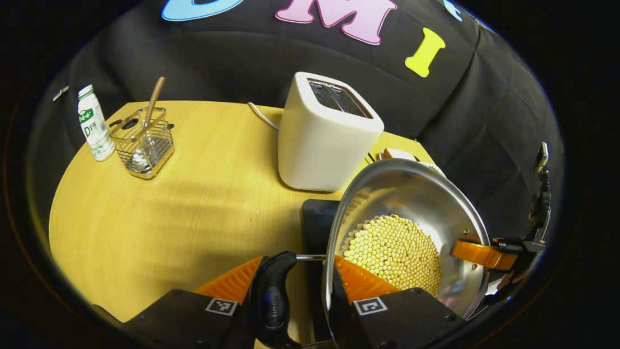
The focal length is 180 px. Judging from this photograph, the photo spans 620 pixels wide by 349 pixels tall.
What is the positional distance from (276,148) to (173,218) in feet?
0.849

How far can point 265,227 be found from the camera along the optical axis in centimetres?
24.6

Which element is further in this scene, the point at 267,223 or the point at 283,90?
the point at 283,90

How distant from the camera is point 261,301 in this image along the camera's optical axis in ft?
0.235

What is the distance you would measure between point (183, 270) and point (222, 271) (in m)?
0.056

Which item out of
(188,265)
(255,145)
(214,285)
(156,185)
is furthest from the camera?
(255,145)

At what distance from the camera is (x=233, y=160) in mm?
319

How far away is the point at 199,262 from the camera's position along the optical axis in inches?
6.85

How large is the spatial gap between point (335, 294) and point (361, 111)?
0.267 m

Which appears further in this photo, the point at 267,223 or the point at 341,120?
the point at 267,223

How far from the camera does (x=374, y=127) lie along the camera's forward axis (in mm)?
216

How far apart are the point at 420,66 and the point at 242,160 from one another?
76.6 centimetres

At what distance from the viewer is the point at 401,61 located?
0.484 metres

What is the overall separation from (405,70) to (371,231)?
698mm

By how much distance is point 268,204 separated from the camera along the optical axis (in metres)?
0.276

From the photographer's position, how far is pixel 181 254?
0.560ft

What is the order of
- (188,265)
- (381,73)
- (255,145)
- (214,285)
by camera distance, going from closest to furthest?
(214,285)
(188,265)
(255,145)
(381,73)

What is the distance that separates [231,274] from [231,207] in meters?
0.177

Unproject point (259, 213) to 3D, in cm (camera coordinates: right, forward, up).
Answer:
(-7.5, 26.0, -6.7)

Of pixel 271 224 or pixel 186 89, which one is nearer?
pixel 271 224

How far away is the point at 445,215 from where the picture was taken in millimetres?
213

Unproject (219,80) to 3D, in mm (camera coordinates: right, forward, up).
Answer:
(-298, 478, 362)

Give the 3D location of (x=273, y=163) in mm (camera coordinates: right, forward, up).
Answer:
(-71, 346, 25)
